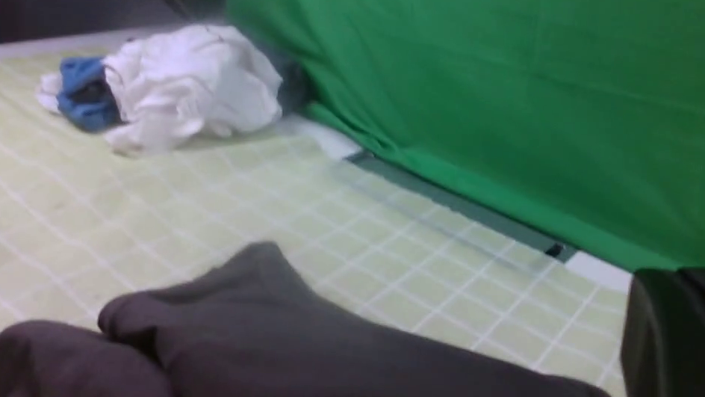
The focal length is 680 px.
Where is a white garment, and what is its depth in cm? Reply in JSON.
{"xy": [187, 87], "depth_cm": 77.1}
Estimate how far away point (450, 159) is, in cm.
83.4
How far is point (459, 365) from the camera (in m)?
0.464
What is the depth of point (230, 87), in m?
0.825
